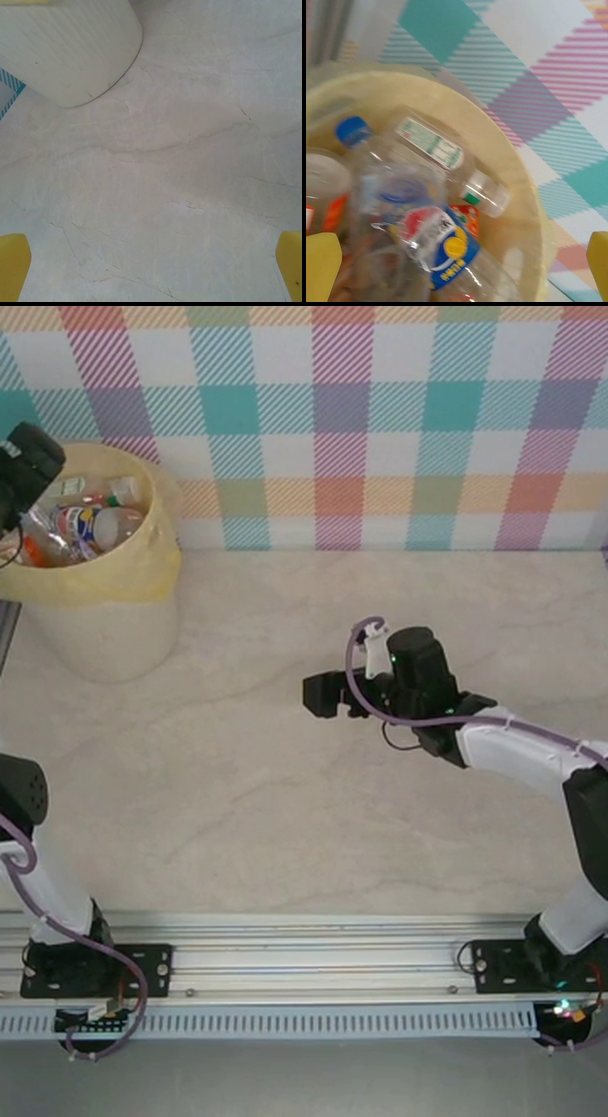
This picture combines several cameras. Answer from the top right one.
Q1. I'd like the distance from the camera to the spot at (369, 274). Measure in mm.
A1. The spot at (369, 274) lies at roughly 209 mm from the camera.

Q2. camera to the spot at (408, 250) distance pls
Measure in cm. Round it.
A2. The camera is separated from the spot at (408, 250) by 20 cm.

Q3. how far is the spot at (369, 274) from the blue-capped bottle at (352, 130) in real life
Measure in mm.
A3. Going straight from the blue-capped bottle at (352, 130) to the spot at (369, 274) covers 127 mm.

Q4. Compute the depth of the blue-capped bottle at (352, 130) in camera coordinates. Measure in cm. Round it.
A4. Looking through the camera, the blue-capped bottle at (352, 130) is about 23 cm away.

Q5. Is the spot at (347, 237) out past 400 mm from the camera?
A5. No.

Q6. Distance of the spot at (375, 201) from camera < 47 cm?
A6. Yes.

